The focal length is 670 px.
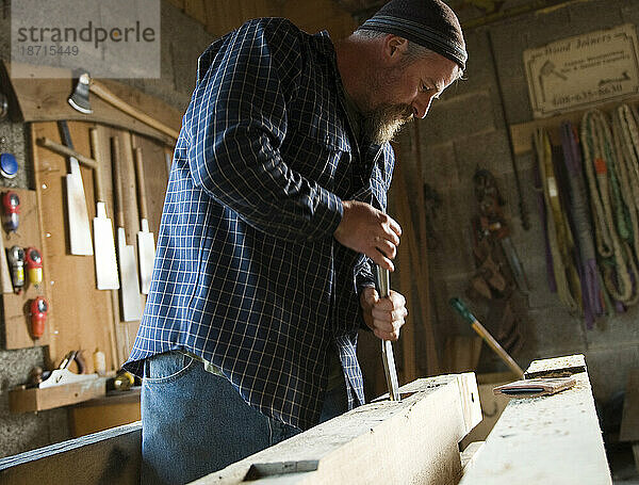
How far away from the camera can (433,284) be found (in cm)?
475

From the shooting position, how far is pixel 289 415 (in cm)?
118

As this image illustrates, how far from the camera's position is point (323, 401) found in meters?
1.26

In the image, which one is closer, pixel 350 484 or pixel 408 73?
pixel 350 484

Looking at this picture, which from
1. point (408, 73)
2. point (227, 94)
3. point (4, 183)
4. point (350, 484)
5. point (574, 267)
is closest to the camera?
point (350, 484)

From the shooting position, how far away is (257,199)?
114 cm

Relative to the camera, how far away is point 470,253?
15.3ft

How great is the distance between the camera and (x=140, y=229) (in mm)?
3508

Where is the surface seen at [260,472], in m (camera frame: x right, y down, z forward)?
(-0.06, 0.22, 0.64)

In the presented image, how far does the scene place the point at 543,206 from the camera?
14.6 feet

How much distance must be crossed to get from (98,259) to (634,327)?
3.24 m

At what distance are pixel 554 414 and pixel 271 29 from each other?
847 millimetres

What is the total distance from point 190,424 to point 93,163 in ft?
7.59

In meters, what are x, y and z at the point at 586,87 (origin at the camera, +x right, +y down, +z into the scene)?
(1.77, -1.02, 4.46)

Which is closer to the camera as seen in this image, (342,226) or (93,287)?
(342,226)

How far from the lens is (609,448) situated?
396 centimetres

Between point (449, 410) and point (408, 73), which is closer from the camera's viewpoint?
point (449, 410)

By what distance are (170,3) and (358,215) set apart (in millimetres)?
3181

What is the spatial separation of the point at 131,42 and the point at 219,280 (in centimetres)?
288

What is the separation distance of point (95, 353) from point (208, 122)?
2244 mm

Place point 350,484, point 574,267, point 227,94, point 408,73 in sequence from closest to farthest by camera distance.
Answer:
point 350,484 < point 227,94 < point 408,73 < point 574,267

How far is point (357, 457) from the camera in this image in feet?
2.38

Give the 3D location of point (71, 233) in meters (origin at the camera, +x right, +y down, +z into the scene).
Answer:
(-1.12, -0.04, 3.04)
